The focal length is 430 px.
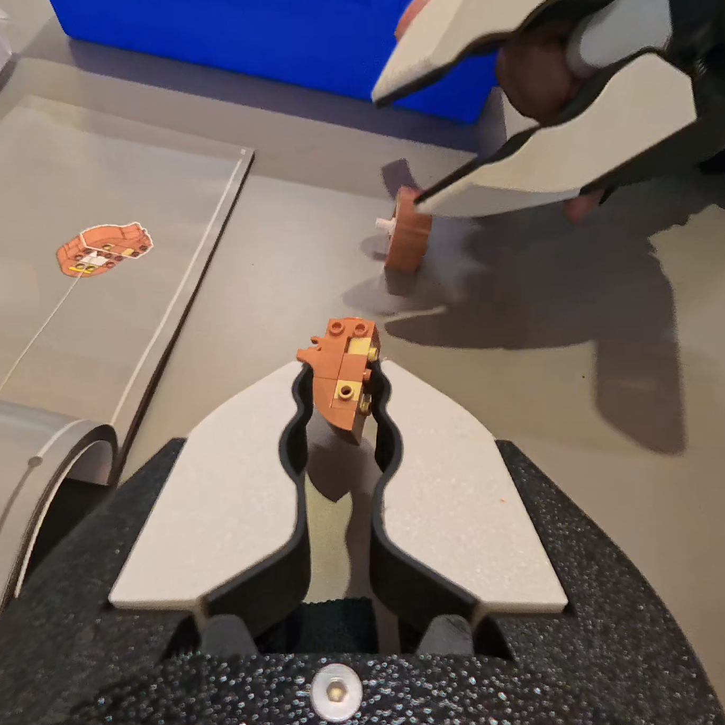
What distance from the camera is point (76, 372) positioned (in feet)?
0.527

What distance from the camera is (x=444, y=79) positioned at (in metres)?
0.280

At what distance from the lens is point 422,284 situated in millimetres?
223

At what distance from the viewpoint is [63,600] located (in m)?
0.056

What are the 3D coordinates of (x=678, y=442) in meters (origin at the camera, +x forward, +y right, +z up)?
(0.201, 0.145, -0.039)

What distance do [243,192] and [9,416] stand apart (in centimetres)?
16.0

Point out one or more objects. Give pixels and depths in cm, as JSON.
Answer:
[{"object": "grey table", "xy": [645, 503], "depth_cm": 18.1}, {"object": "open instruction booklet", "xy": [65, 246], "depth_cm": 19.3}, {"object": "small brown-and-yellow brick build", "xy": [343, 378], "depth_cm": 13.4}, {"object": "curled page", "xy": [0, 444], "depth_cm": 11.3}]

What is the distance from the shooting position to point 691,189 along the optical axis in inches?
12.30

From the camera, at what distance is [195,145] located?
0.245 m

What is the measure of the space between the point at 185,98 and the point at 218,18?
0.046 m

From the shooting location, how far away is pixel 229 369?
179mm

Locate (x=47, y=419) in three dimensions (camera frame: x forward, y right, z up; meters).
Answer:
(0.126, -0.098, -0.019)

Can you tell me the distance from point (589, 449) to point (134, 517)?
0.184 meters

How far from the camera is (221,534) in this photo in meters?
0.068

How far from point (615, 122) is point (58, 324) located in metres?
0.217
